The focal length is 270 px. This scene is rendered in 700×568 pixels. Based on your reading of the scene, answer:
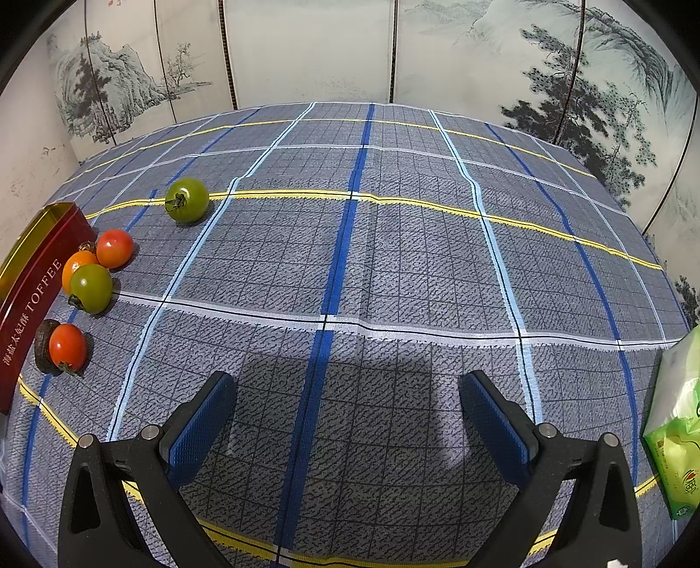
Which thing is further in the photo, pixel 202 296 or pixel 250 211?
pixel 250 211

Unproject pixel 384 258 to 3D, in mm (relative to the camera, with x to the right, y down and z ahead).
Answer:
(21, -22, 156)

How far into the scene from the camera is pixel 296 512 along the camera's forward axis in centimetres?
7.9

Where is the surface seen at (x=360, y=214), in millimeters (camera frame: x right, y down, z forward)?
(9, -57, 181)

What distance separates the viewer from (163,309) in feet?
0.45

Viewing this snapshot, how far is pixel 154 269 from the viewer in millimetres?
155

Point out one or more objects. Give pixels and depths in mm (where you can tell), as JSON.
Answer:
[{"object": "blue plaid tablecloth", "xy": [393, 262], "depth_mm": 155}, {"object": "green plastic packet", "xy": [676, 437]}]

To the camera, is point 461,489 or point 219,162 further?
point 219,162

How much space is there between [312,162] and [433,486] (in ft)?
0.86

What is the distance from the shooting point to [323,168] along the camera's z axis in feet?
0.74

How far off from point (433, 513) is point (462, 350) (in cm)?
7.7

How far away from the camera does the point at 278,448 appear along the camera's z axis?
9.5 centimetres

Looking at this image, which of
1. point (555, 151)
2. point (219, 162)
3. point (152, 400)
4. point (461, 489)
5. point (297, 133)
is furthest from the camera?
point (555, 151)

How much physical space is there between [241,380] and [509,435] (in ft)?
0.36

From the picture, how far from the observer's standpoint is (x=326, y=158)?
0.24 metres

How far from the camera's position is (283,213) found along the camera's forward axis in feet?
0.60

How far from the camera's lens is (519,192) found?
0.22 metres

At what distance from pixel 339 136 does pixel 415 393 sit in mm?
288
